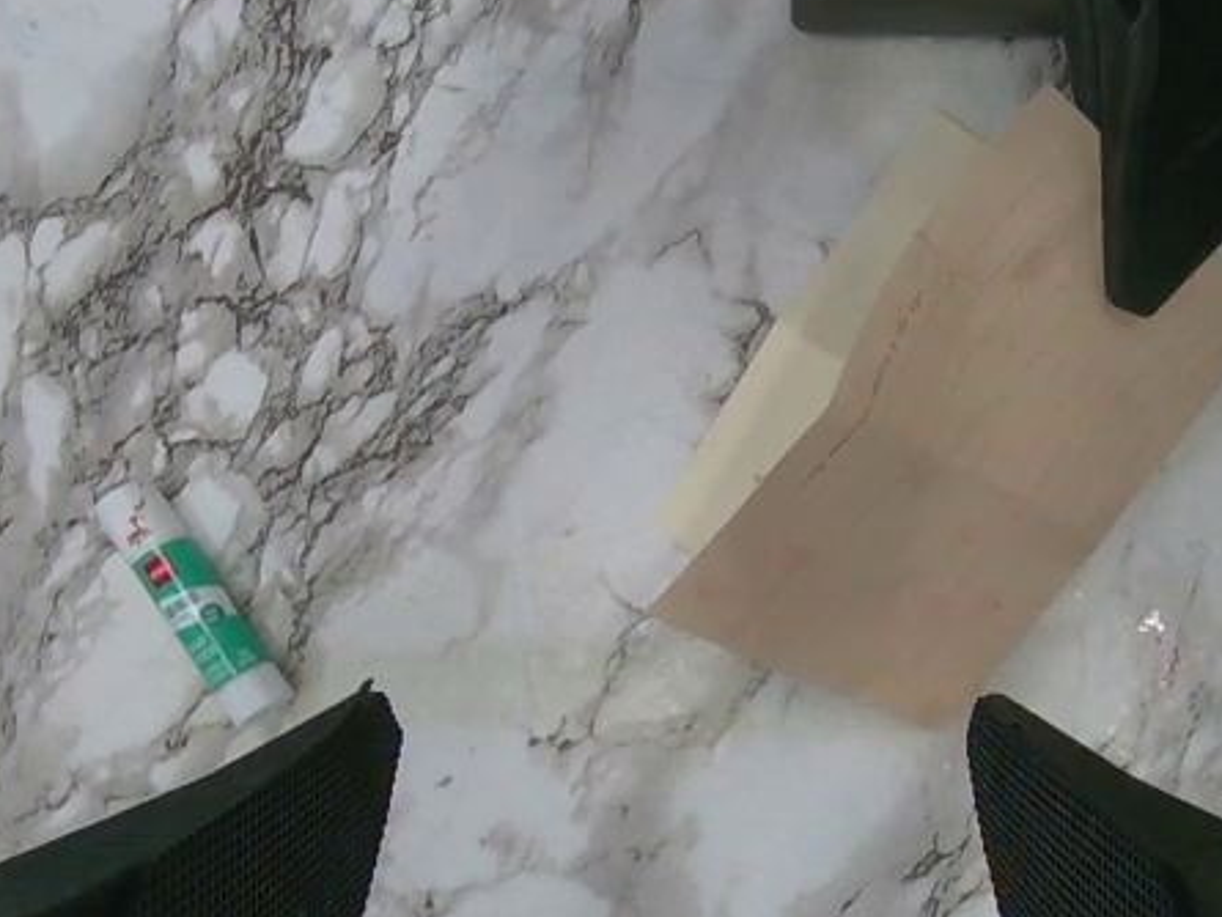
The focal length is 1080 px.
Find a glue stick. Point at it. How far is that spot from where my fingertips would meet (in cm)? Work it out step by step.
Where the fingertips would meet: pixel (679, 721), depth ≈ 14.9 cm
Glue stick: pixel (135, 517), depth ≈ 33.7 cm
Forward = object depth − fingertip depth = 33.7 − 14.9 = 18.8 cm
Right of the fingertips ≈ -18.0 cm
Down from the fingertips ≈ -4.0 cm
Straight-line distance = √(forward² + right² + down²) = √(18.8² + (-18.0)² + (-4.0)²) = 26.3 cm
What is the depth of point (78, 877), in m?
0.086
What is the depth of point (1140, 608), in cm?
29.3
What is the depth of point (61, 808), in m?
0.368
